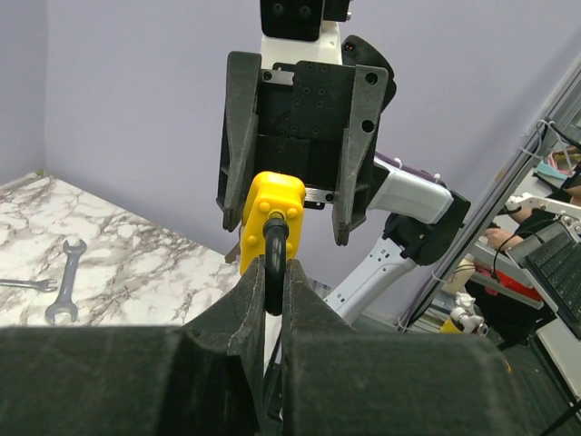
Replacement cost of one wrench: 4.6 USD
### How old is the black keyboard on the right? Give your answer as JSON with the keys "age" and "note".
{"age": null, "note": "The keyboard's age can't be told from the photo."}

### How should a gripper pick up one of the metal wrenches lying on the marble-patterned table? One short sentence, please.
Grip it across the middle of its flat handle and lift it straight up.

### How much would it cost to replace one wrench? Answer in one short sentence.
Replacing one wrench would cost 4.6 USD.

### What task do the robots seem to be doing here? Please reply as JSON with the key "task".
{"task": "two grippers appear to be holding or passing a yellow and black tool between them"}

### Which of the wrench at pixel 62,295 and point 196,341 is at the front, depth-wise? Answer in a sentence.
The closer one is point 196,341.

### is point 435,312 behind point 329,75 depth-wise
Yes.

